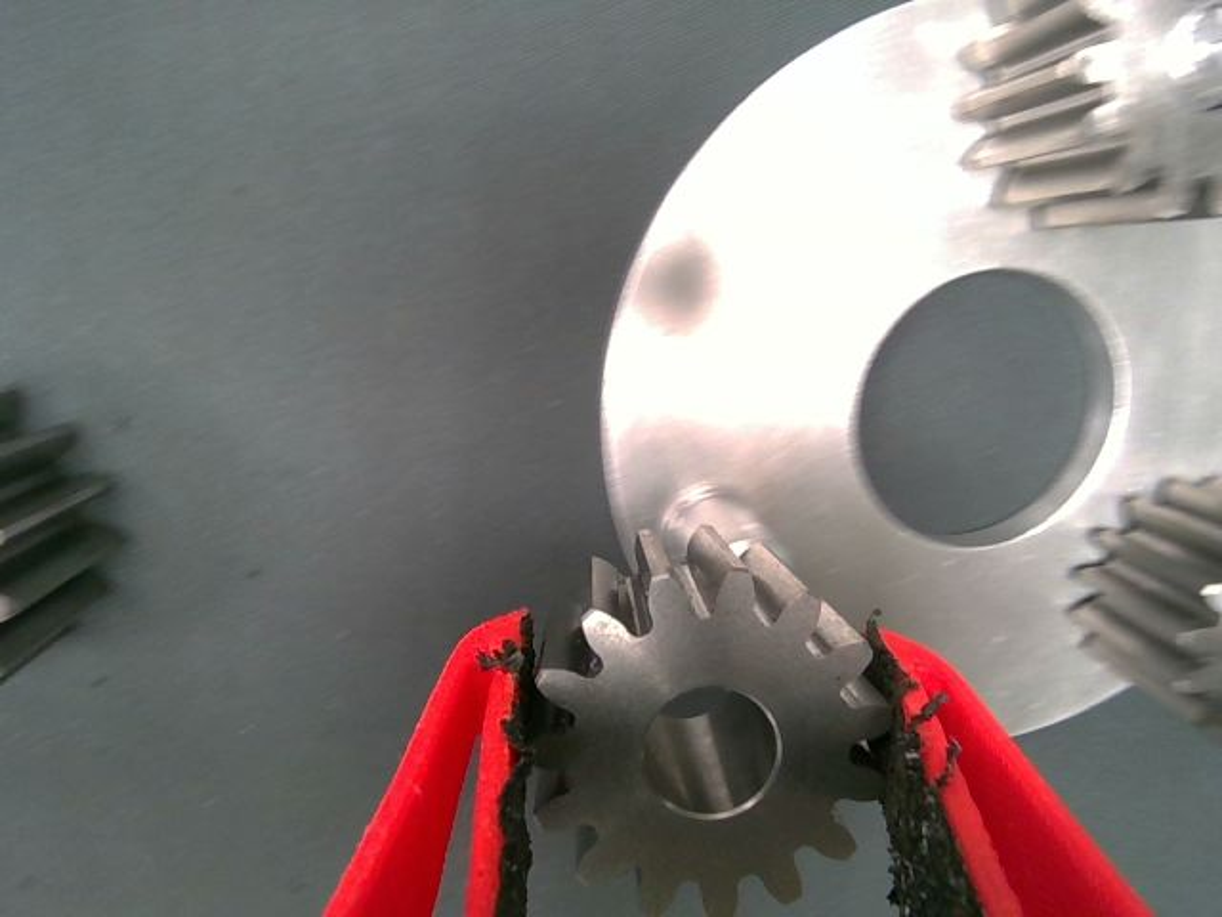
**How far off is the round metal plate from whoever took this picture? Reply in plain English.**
Along the camera's viewing axis, the round metal plate is 0.131 m out.

